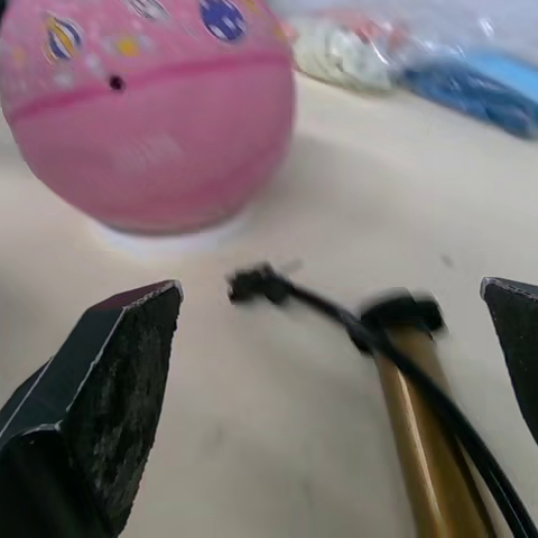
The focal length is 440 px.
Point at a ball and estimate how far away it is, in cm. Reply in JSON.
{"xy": [148, 109], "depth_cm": 21.1}
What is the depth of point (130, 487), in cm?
7.1
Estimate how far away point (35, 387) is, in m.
0.06
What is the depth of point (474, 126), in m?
0.54
